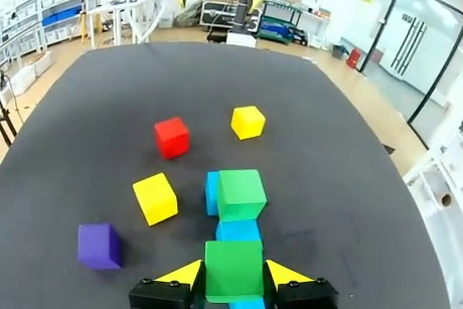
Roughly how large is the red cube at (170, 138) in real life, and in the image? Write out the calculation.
Actual span ≈ 3.6 cm
Endpoints: (157, 143), (189, 132)
Apparent span = √((189 − 157)² + (143 − 132)²) = 34 px
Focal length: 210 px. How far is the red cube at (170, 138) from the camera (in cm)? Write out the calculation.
Depth = focal length × actual span ÷ apparent span = 210 × 3.6 ÷ 34 = 22.2 cm
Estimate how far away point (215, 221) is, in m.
0.198
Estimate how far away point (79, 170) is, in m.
0.193
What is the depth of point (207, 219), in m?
0.197
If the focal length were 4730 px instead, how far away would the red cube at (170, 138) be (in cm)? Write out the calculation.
Depth = focal length × actual span ÷ apparent span = 4730 × 3.6 ÷ 34 = 500.8 cm
